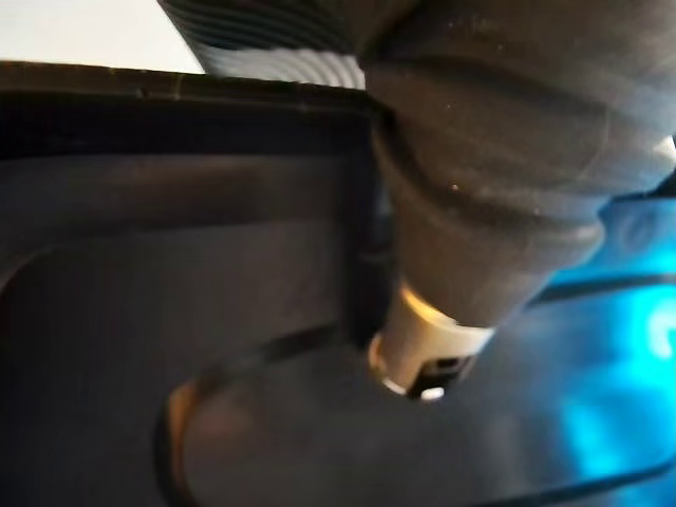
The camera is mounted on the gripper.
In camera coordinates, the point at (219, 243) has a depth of 9 cm.
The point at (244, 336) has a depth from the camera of 10 cm.
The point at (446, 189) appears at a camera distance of 6 cm.
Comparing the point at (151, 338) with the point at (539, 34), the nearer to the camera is the point at (539, 34).
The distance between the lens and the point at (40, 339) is 9 cm.
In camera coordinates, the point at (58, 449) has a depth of 10 cm.
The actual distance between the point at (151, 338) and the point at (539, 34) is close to 11 cm.
